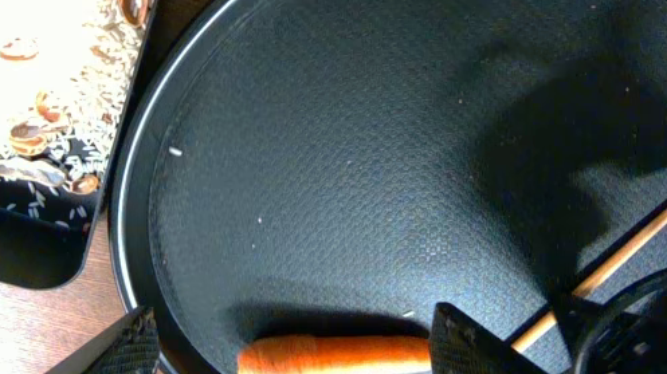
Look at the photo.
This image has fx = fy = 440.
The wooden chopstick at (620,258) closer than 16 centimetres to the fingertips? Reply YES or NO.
NO

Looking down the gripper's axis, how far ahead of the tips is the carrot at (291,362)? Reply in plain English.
12.0 centimetres in the pointing direction.

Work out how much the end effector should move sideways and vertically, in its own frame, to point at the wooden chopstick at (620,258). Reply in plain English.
Shift 20.5 centimetres right and 9.6 centimetres down.

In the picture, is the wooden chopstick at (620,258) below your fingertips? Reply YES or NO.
NO.

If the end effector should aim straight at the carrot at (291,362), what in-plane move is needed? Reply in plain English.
It needs 0.3 centimetres left and 15.3 centimetres down.

